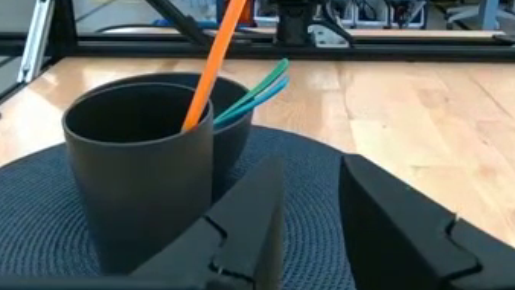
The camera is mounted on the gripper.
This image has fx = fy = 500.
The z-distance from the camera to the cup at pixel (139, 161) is 228 mm.
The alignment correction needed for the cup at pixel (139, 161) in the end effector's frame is 66 mm left and 55 mm down.
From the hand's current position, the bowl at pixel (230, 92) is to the left.
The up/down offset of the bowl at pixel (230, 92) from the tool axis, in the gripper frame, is 103 mm down.
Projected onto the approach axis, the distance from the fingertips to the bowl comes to 322 mm.
